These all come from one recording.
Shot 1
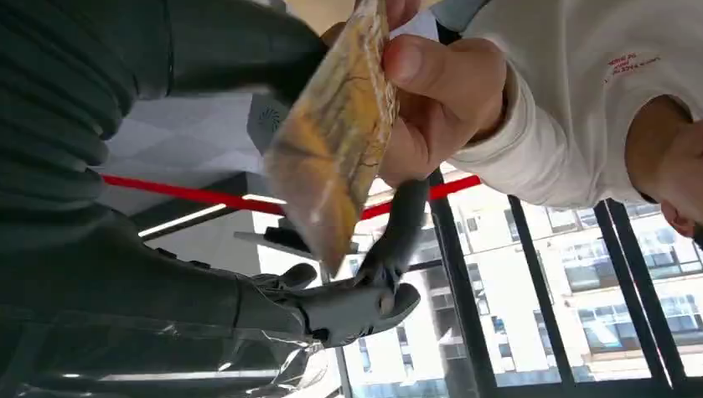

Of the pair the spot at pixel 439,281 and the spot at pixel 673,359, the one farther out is the spot at pixel 439,281.
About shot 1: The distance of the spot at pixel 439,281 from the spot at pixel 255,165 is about 2.00 m.
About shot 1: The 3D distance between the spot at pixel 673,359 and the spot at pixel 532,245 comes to 1.16 m.
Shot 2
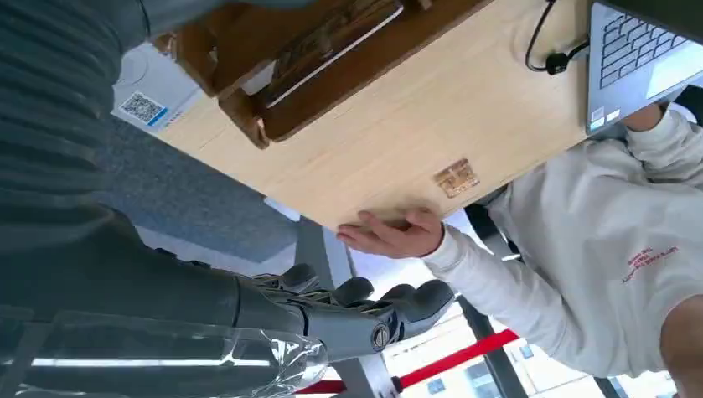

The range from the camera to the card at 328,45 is 0.13 m.
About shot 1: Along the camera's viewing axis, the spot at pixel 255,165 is 3.03 m out.
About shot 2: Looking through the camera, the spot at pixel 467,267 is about 0.64 m away.
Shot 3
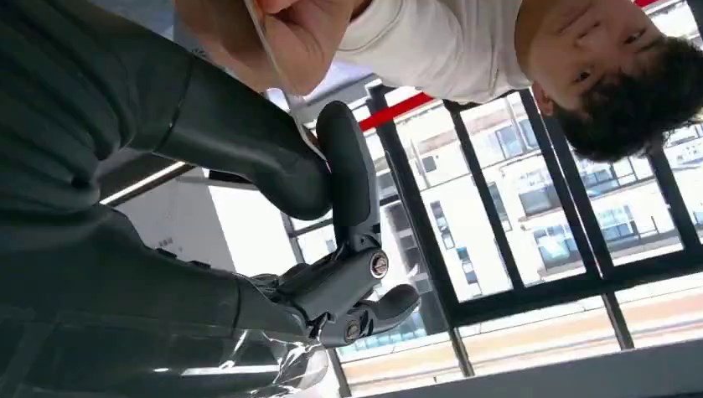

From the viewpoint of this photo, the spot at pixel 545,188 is 3.03 m away.
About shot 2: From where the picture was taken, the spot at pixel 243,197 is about 1.61 m away.
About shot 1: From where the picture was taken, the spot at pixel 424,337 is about 3.44 m away.
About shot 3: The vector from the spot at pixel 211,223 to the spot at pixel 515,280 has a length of 2.59 m.
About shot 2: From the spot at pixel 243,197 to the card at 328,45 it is 1.55 m.
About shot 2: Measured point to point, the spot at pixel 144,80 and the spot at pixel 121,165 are 1.24 m apart.
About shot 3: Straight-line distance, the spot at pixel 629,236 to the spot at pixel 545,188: 0.72 m.
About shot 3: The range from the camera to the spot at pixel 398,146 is 3.40 m.
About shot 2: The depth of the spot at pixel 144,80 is 0.25 m.
